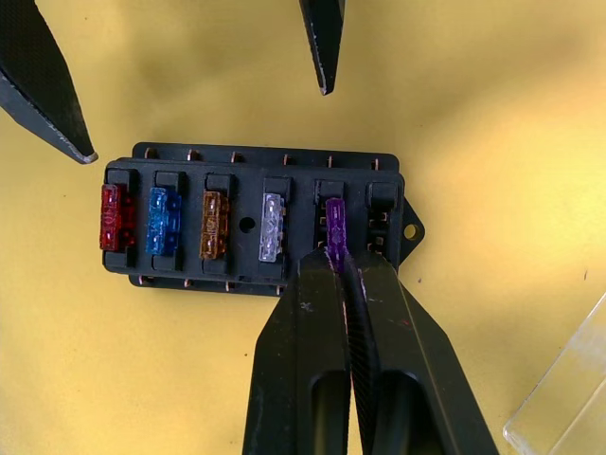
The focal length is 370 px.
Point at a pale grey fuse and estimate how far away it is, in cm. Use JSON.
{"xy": [273, 227], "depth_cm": 11.2}
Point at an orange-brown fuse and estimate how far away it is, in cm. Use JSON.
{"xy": [210, 225], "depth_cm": 11.4}
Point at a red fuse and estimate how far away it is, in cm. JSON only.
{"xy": [113, 217], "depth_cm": 11.5}
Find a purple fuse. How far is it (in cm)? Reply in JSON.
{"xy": [334, 237], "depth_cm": 10.6}
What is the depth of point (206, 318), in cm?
14.2
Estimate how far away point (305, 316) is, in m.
0.066
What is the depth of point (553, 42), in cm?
13.1
